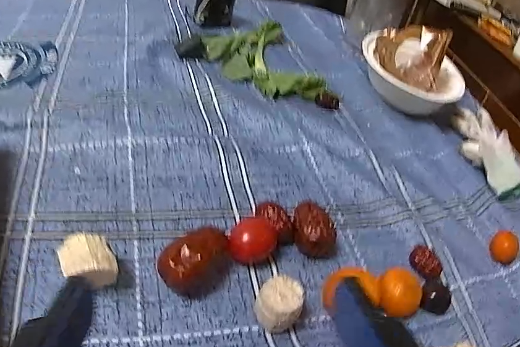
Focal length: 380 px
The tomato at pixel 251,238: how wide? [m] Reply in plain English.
The tomato at pixel 251,238: about 0.030 metres.
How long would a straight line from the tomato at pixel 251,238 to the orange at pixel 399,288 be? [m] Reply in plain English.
They're about 0.101 metres apart.
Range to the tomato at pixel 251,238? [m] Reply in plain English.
Roughly 0.226 metres.
